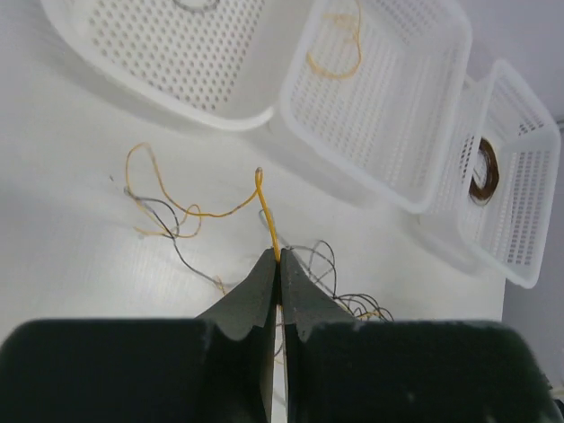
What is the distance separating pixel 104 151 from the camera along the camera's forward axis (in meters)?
0.37

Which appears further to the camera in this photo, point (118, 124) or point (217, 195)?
point (217, 195)

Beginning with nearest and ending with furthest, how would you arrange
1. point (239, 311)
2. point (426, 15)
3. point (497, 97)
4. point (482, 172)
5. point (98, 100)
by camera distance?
1. point (239, 311)
2. point (98, 100)
3. point (426, 15)
4. point (497, 97)
5. point (482, 172)

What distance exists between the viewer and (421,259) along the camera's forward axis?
0.62 m

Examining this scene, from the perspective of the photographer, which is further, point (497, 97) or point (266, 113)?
point (497, 97)

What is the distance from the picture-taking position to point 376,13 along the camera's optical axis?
0.57 metres

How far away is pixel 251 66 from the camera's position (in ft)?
1.51

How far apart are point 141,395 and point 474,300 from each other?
0.80 meters

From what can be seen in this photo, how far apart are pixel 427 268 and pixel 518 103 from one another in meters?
0.37

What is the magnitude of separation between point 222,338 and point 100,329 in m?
0.01

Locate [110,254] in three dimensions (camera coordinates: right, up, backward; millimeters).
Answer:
(-180, -45, -369)

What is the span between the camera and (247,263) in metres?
0.45

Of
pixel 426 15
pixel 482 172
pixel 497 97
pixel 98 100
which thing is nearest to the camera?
pixel 98 100

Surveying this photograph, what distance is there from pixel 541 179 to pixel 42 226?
2.747 ft

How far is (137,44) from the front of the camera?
0.39 m

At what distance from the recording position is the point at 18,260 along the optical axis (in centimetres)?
32.7

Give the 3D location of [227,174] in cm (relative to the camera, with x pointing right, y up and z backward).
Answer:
(-6.8, 4.6, -44.1)

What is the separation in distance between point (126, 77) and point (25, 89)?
118mm

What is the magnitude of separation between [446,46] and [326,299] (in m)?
0.62

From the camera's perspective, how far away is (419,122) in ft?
1.80

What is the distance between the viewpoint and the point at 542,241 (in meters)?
0.65

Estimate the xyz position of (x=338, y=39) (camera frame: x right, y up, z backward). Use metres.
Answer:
(0.086, 0.264, -0.540)

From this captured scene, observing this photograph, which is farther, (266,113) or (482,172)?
(482,172)
